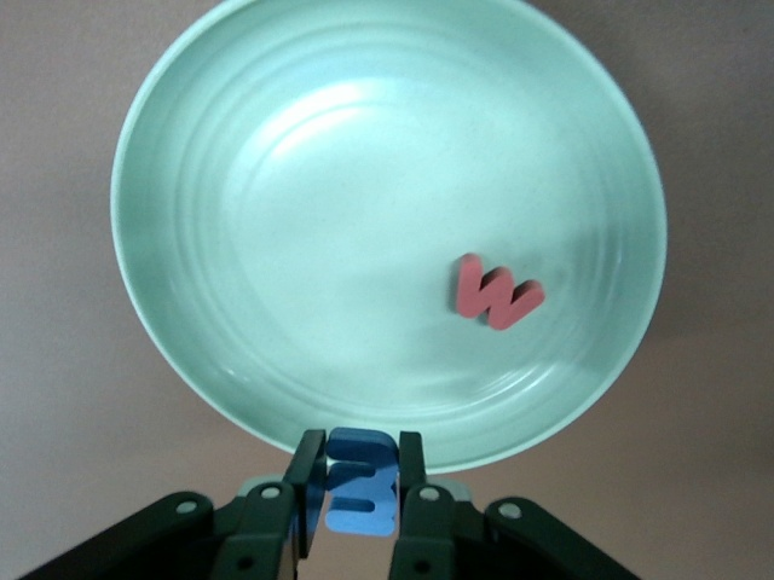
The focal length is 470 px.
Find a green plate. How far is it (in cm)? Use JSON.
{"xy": [206, 361], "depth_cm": 21.1}
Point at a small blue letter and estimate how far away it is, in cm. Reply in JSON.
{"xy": [359, 481], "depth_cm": 14.9}
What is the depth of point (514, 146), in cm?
16.7
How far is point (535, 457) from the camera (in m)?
0.245
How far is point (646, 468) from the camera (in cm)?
24.1
